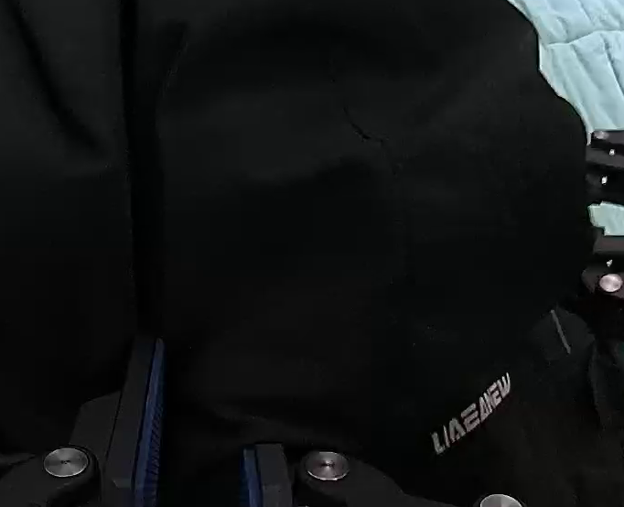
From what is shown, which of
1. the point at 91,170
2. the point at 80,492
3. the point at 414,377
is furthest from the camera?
the point at 414,377

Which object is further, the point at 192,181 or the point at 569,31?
the point at 569,31

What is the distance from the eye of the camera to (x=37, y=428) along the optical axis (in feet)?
0.348

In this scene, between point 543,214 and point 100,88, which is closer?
point 100,88

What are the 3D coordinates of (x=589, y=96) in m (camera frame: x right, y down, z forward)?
(0.286, -0.147, 0.506)

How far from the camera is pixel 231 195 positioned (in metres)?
0.099

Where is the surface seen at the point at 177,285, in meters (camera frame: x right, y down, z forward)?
(-0.025, 0.006, 0.103)

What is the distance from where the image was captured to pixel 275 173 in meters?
0.100

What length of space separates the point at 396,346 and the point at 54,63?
8.8cm

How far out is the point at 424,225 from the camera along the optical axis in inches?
4.37

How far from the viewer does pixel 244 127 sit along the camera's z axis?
10.2 centimetres

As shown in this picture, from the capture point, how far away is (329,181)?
0.102 m

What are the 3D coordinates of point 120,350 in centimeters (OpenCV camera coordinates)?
(-3.7, 1.9, 10.6)

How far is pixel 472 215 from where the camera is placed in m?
0.117

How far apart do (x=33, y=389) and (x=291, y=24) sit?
0.299 feet

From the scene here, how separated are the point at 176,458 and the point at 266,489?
31 mm

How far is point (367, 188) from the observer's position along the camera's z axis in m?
0.105

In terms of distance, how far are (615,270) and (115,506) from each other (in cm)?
20.8

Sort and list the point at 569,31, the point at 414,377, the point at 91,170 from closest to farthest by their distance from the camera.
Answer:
the point at 91,170 < the point at 414,377 < the point at 569,31

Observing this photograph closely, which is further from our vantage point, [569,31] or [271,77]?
[569,31]

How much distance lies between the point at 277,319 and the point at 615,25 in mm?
613

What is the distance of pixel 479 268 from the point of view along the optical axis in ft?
0.401

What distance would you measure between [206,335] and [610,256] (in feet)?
0.589
